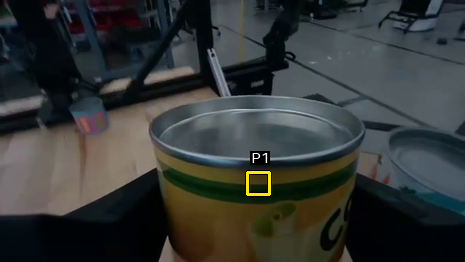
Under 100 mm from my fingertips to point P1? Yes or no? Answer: yes
